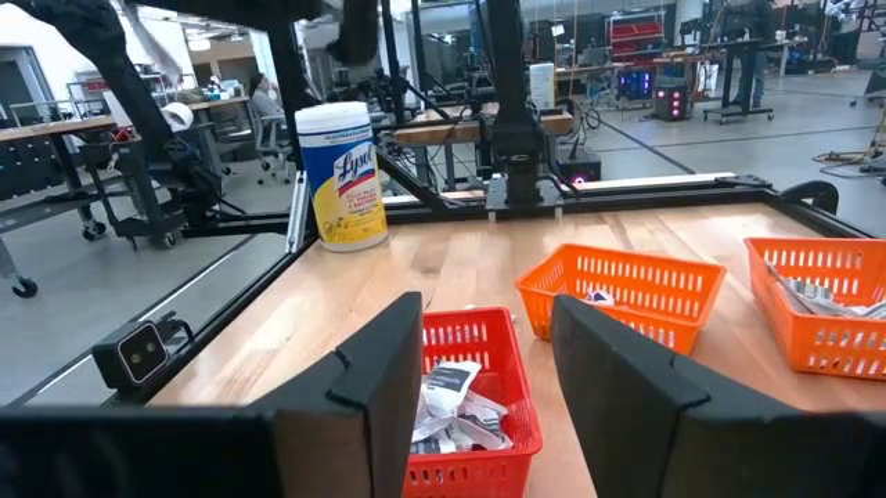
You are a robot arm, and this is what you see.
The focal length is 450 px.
[INFO] Image up/down needed from the gripper axis for the red basket at pixel 468,336: down
[INFO] the red basket at pixel 468,336 depth along approach from the gripper tips (centimeters): 23.1
